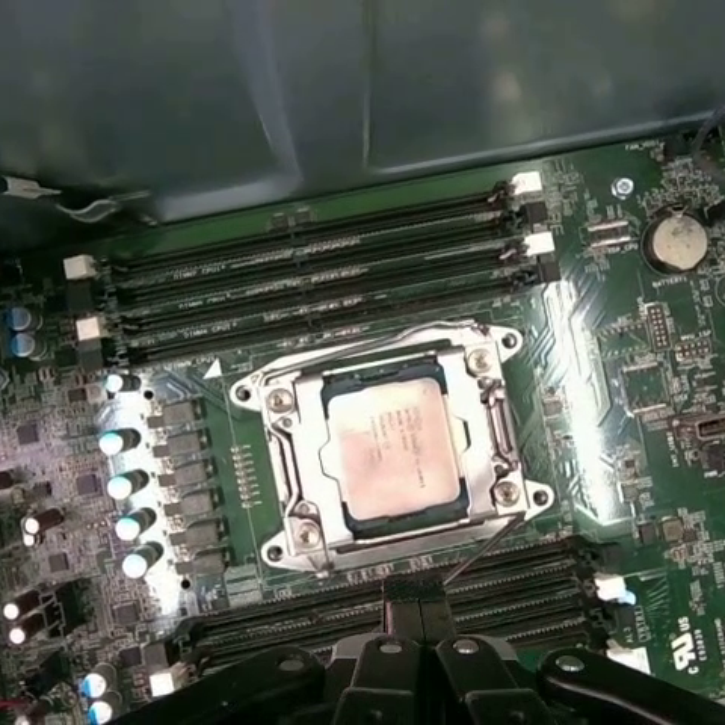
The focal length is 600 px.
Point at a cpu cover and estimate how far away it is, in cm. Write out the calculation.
Location: (296, 453)
Opposite edges: (273, 471), (512, 422)
Span in pixels = √((512 − 273)² + (471 − 422)²) = 244 px
Real span ≈ 8.3 cm
Distance from the camera = focal length × real span ÷ span in pixels = 600 × 8.3 ÷ 244 = 20.4 cm
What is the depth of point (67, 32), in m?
0.107
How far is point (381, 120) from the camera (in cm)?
16.6
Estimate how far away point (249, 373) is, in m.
0.207
